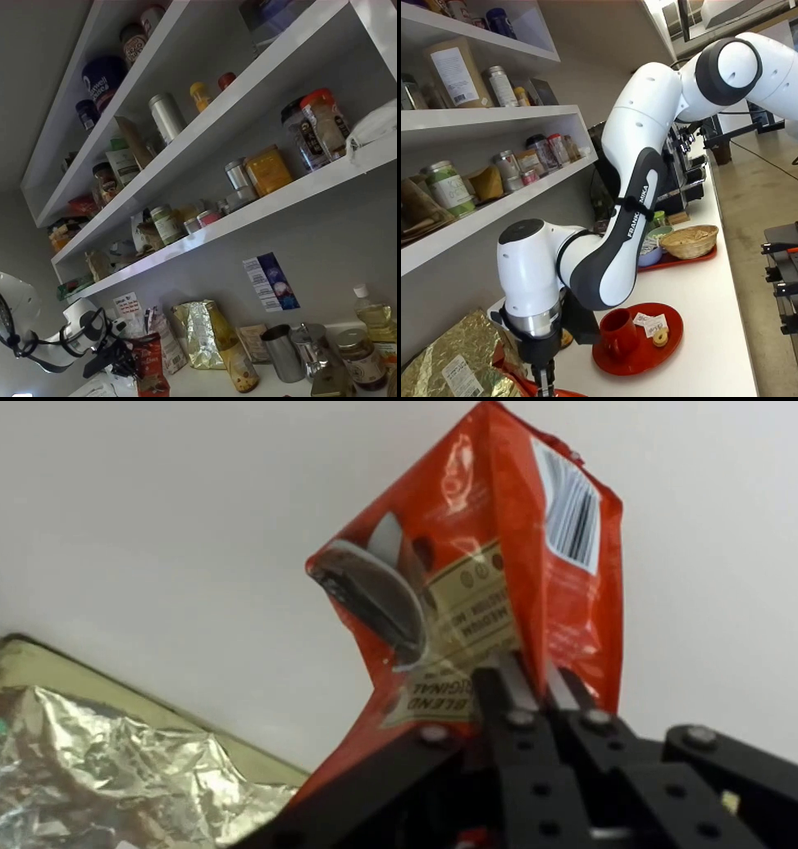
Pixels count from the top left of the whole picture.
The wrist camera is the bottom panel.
the gold foil bag @ (x=71, y=783) vs the orange packet @ (x=456, y=489) nearer camera: the orange packet
far object pixel (x=219, y=702) vs pixel (x=340, y=461): pixel (x=219, y=702)
distance camera to pixel (x=273, y=549): 28 centimetres
distance from pixel (x=340, y=461) to the orange packet @ (x=456, y=489): 11 centimetres
depth to pixel (x=57, y=454): 27 centimetres
camera range to pixel (x=328, y=480): 26 centimetres
range the gold foil bag @ (x=71, y=783) to pixel (x=219, y=702): 9 centimetres
